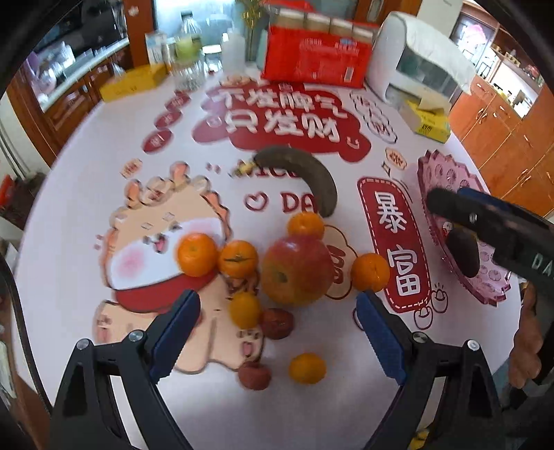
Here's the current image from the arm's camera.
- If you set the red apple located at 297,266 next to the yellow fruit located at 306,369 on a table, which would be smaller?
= yellow fruit
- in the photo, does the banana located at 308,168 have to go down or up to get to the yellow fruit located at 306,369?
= down
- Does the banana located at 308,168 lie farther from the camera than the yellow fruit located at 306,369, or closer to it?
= farther
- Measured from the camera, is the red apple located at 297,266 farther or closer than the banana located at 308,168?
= closer
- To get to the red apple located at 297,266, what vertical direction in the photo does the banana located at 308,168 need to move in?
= down
